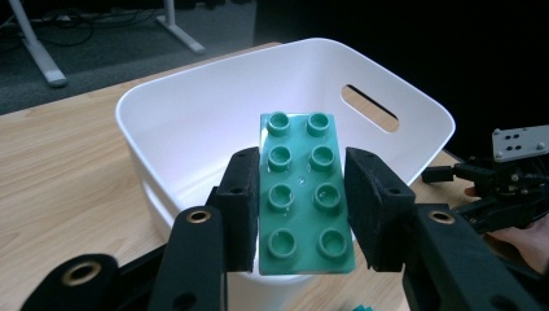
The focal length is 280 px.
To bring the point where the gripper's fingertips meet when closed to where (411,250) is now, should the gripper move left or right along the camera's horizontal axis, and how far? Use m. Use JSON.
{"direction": "right", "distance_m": 0.025}

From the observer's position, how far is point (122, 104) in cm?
19.2

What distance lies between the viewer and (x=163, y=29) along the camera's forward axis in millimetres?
1839

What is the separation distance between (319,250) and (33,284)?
0.901ft

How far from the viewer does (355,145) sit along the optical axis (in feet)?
1.205

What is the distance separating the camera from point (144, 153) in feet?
0.794

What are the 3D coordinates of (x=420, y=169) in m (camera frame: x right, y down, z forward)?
(0.109, 0.010, 0.210)

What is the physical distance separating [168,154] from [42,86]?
1434 mm

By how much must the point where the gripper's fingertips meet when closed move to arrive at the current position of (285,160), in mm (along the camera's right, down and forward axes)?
(-5, -6, 9)

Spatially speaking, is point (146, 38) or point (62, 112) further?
point (146, 38)

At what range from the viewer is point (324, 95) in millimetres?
369

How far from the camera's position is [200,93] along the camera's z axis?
0.837 ft

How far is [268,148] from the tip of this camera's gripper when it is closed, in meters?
0.023

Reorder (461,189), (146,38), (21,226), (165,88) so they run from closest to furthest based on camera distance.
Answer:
(165,88) → (21,226) → (461,189) → (146,38)

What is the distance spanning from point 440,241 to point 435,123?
0.257 meters

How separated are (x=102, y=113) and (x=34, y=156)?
95 millimetres

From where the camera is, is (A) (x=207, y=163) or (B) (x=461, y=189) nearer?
(A) (x=207, y=163)

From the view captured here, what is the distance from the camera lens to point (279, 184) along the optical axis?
101mm

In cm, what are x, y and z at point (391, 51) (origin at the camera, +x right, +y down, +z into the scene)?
(33.8, -30.3, 80.9)

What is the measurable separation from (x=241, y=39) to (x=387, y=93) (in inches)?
72.42

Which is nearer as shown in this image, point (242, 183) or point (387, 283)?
point (242, 183)

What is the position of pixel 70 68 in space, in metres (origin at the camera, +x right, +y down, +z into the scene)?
(-1.030, -0.444, 1.404)

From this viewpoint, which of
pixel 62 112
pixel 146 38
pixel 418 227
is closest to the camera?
pixel 418 227

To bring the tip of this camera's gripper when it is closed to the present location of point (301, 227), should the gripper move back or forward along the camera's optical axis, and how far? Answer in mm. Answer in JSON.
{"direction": "back", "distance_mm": 18}

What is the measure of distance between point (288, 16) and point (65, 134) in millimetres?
1034

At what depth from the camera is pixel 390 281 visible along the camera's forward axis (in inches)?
11.91

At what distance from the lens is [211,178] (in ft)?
1.096
